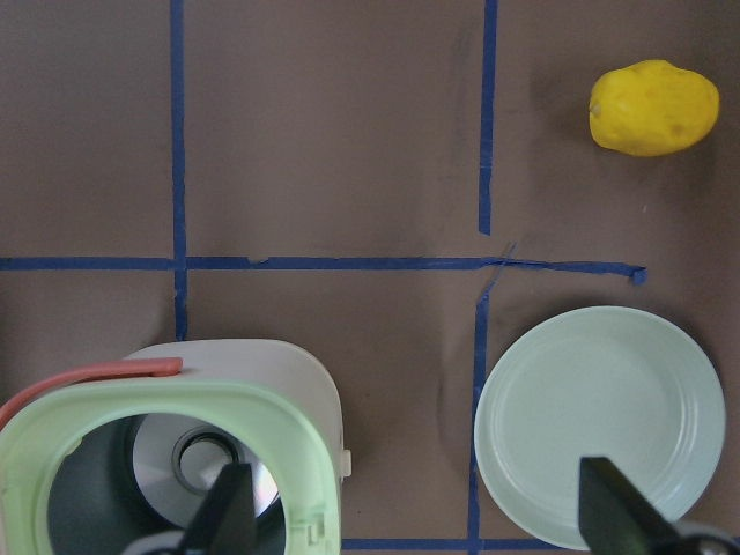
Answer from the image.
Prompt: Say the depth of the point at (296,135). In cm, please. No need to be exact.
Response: 42 cm.

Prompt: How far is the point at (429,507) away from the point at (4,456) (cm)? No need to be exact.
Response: 32 cm.

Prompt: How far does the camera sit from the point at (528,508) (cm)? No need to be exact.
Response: 44 cm.

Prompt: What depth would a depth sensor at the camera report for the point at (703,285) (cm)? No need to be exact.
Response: 44 cm.

